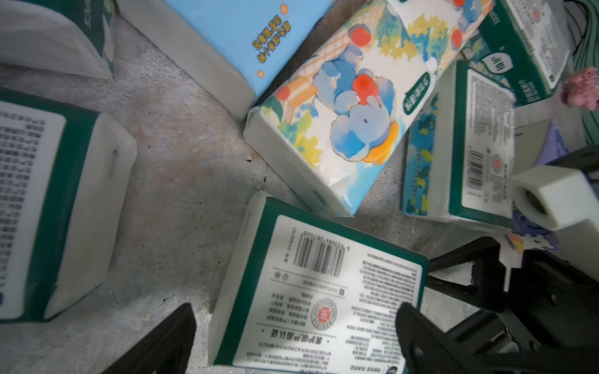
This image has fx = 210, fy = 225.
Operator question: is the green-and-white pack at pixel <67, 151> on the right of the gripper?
no
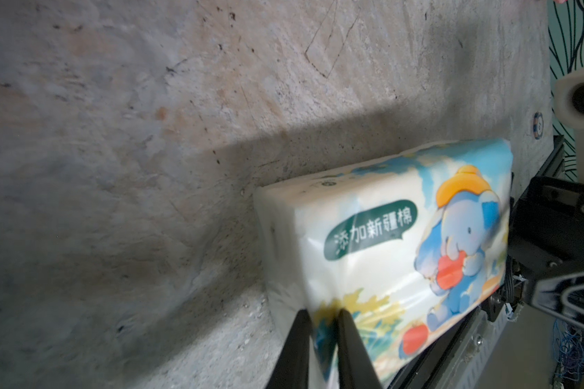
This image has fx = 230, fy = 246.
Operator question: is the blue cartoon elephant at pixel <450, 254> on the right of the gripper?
yes
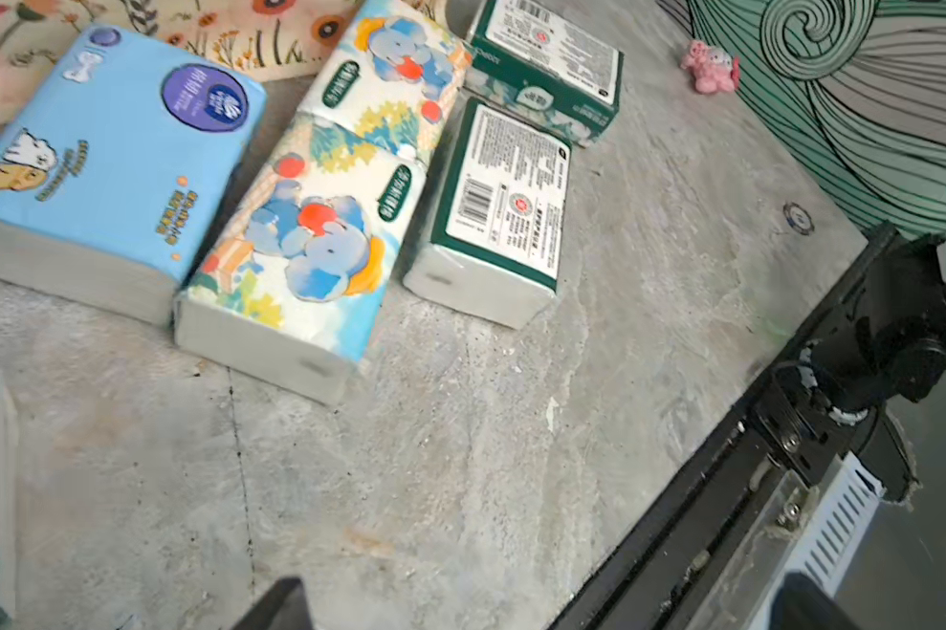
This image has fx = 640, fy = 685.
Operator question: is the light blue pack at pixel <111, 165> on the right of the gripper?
no
